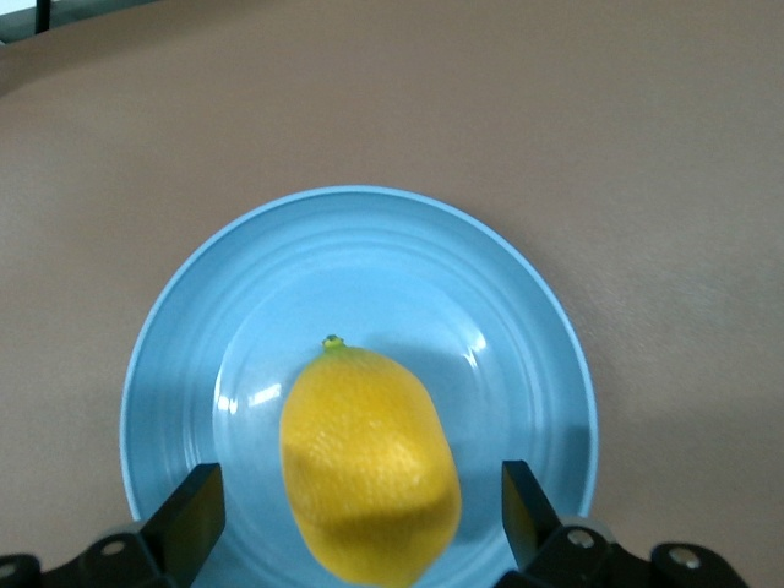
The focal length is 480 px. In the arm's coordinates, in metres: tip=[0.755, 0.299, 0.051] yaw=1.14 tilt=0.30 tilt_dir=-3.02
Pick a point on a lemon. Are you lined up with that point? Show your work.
Lemon: at (371, 483)
Where the gripper would land: (363, 468)
Error right in the picture ≈ 0.006 m
Error up in the picture ≈ -0.002 m
Picture right, in the arm's axes = (cos(yaw), sin(yaw)) = (cos(1.14), sin(1.14)) = (0.418, 0.909)
Picture up, in the arm's axes = (-sin(yaw), cos(yaw)) = (-0.909, 0.418)
Move = error right × picture right + error up × picture up = 0.006 × (0.418, 0.909) + (-0.002) × (-0.909, 0.418) = (0.004, 0.005) m
Target = tip + move = (0.755, 0.299) + (0.004, 0.005) = (0.759, 0.304) m
Distance to move = √(0.004² + 0.005²) = 0.006 m
Lined up (within 0.02 m)? 0.006 < 0.02, so yes
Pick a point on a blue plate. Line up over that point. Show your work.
Blue plate: at (385, 268)
Where the gripper would land: (363, 468)
Error right in the picture ≈ 0.001 m
Error up in the picture ≈ 0.079 m
Picture right, in the arm's axes = (cos(yaw), sin(yaw)) = (cos(1.14), sin(1.14)) = (0.418, 0.909)
Picture up, in the arm's axes = (-sin(yaw), cos(yaw)) = (-0.909, 0.418)
Move = error right × picture right + error up × picture up = 0.001 × (0.418, 0.909) + 0.079 × (-0.909, 0.418) = (-0.071, 0.034) m
Target = tip + move = (0.755, 0.299) + (-0.071, 0.034) = (0.684, 0.333) m
Distance to move = √((-0.071)² + 0.034²) = 0.079 m
Lined up already (within 0.02 m)? 0.079 ≥ 0.02, so no
